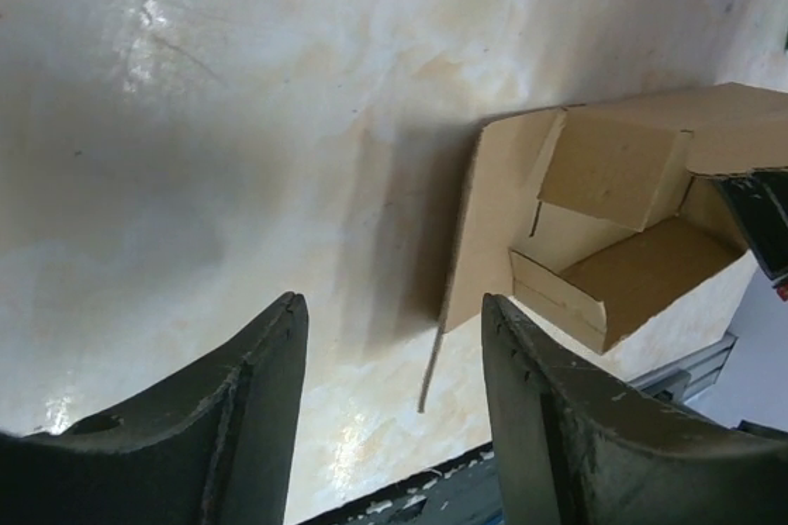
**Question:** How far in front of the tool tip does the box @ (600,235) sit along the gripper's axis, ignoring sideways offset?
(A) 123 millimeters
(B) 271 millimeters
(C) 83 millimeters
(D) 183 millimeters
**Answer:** (A) 123 millimeters

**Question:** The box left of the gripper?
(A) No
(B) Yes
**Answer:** (A) No

